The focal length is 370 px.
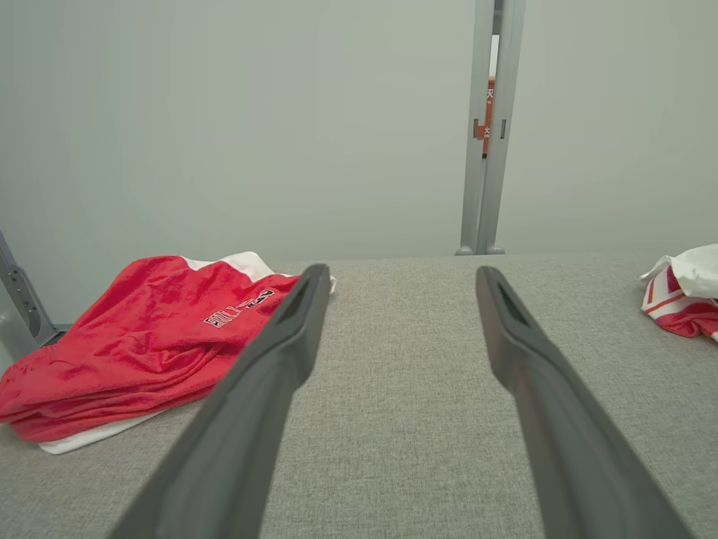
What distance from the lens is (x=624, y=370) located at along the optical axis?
26.2 centimetres

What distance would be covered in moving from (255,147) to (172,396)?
529 mm

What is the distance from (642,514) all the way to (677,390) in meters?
0.278

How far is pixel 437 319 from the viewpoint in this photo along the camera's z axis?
1.098 feet

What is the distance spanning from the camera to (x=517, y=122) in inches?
25.18

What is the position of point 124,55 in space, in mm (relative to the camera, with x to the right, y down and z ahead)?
(-394, -361, 619)

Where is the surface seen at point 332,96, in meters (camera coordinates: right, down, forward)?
(-0.047, -0.304, 0.637)

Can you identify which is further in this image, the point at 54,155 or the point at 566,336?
the point at 54,155

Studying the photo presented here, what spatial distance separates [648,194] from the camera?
26.95 inches

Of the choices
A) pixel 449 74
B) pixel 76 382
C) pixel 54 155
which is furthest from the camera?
pixel 54 155

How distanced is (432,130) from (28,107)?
726 mm

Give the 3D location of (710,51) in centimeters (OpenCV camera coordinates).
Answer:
(62.0, -38.7, 55.8)

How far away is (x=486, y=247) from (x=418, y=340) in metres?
0.514

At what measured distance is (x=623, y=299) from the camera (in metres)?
0.342

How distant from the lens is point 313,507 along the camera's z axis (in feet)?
0.678

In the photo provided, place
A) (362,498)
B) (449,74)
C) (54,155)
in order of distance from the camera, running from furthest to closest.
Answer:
(54,155) > (449,74) > (362,498)

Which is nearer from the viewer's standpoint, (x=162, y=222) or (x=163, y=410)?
(x=163, y=410)

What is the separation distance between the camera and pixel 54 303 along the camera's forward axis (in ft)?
2.828

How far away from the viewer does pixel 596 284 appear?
0.373 m

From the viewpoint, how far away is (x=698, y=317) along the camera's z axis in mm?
283

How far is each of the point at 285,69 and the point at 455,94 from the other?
297mm

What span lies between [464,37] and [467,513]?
66.0 centimetres
